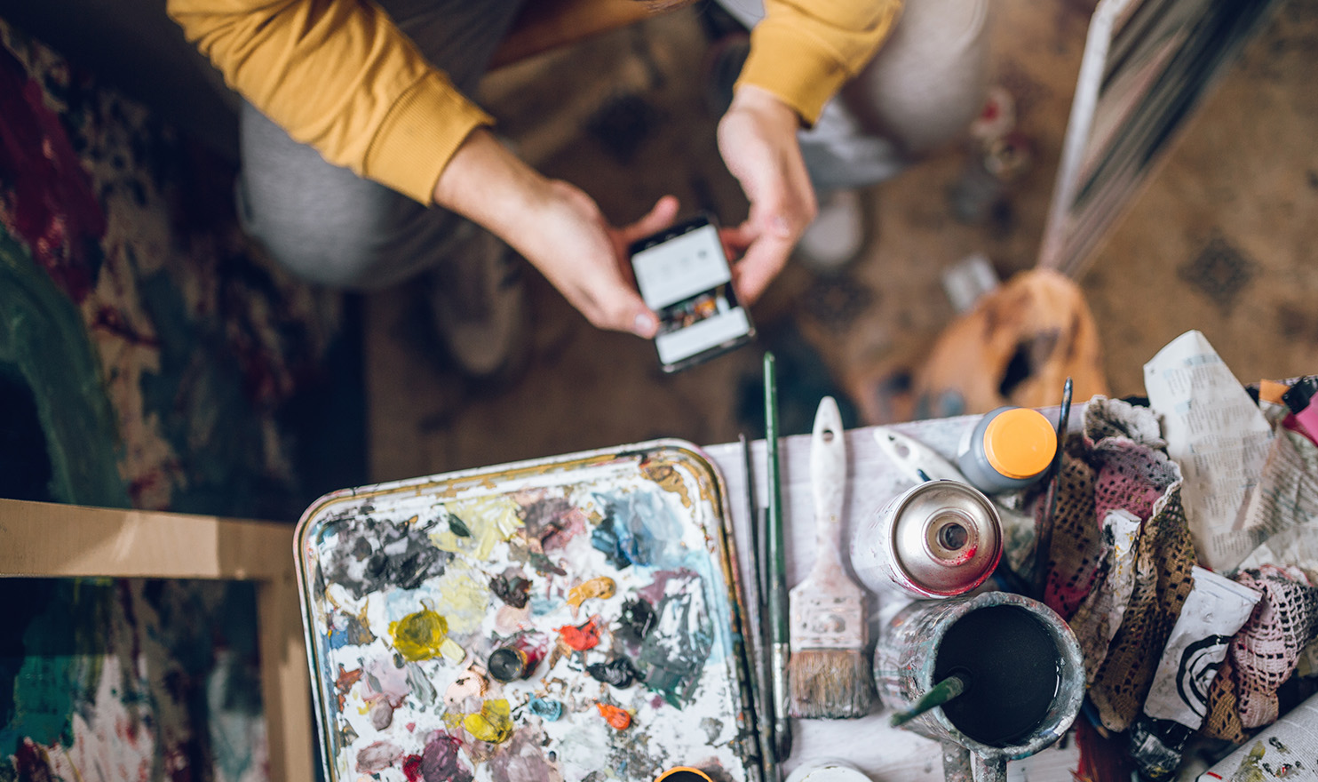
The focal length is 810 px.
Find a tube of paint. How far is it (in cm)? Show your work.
Location: (1189, 670)
Opposite edges: (1144, 773), (1226, 578)
Apparent size = √((1226 − 1144)² + (773 − 578)²) = 212 px
True size ≈ 12.5 cm
Depth = focal length × true size / apparent size = 810 × 12.5 / 212 = 47.8 cm
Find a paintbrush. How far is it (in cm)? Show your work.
Location: (776, 562)
Opposite edges: (768, 352), (781, 760)
Apparent size = √((781 − 768)² + (760 − 352)²) = 408 px
True size ≈ 25.1 cm
Depth = focal length × true size / apparent size = 810 × 25.1 / 408 = 49.8 cm
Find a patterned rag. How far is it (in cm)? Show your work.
Location: (1089, 563)
Opposite edges: (1115, 400), (1123, 730)
Apparent size = √((1123 − 1115)² + (730 − 400)²) = 330 px
True size ≈ 19.7 cm
Depth = focal length × true size / apparent size = 810 × 19.7 / 330 = 48.4 cm
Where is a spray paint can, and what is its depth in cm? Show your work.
Location: (929, 541)
Opposite edges: (852, 561), (1001, 523)
Apparent size = √((1001 − 852)² + (561 − 523)²) = 154 px
True size ≈ 8.4 cm
Depth = focal length × true size / apparent size = 810 × 8.4 / 154 = 44.2 cm
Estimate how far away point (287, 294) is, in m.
0.897
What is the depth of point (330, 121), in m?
0.595
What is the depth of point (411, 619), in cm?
51.5
